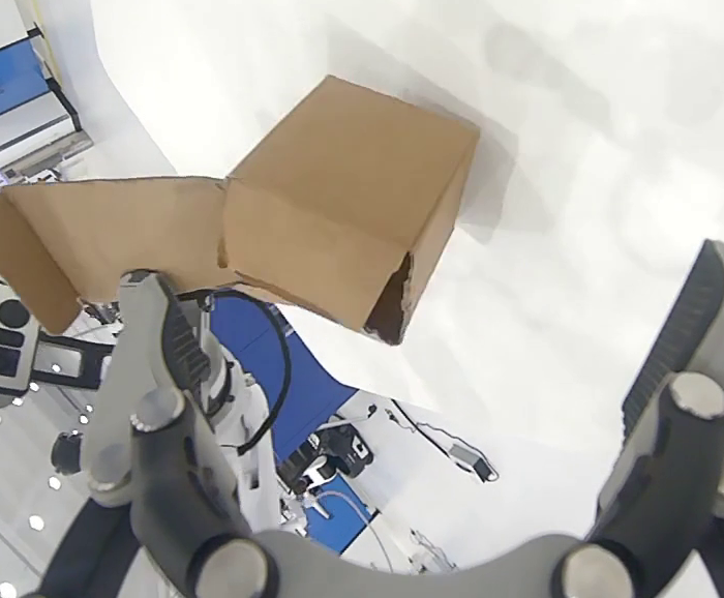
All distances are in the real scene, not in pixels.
Any idea how far point 111,581 is from point 98,11?
=> 661 millimeters.
depth of point 576,130
=> 183 millimeters.
Point 715,90 from point 576,130, distance?
=> 53 millimeters.
Distance to point 98,11 exceeds distance to point 111,581 by how much?
=> 476 millimeters.
Depth estimate for point 715,90, please.
=> 135 millimeters.
